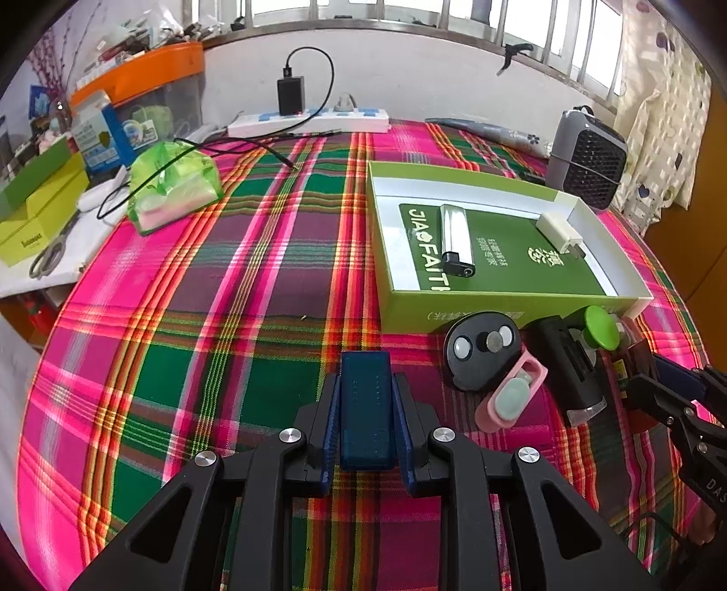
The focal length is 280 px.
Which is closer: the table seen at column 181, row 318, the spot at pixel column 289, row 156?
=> table seen at column 181, row 318
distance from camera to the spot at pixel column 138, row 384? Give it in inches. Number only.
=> 4.8
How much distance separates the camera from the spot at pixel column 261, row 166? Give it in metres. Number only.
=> 0.278
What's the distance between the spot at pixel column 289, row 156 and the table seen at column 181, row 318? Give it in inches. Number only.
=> 9.6
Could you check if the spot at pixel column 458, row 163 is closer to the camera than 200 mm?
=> no
